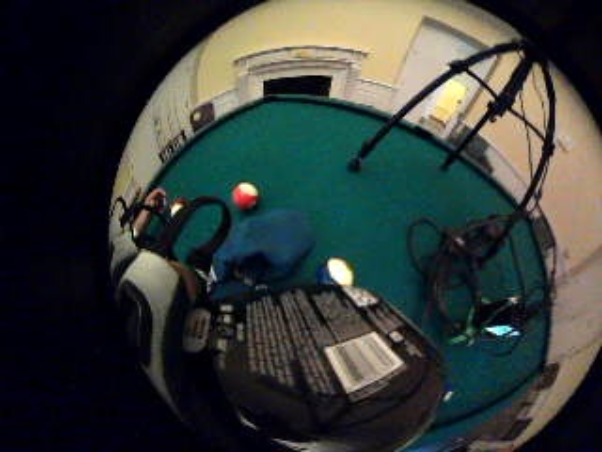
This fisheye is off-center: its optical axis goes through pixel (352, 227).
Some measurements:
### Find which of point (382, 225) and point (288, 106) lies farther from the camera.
Point (288, 106).

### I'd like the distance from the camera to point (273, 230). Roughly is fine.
23 centimetres.

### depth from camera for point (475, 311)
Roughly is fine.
24 centimetres.

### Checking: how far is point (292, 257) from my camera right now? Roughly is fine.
22 centimetres.

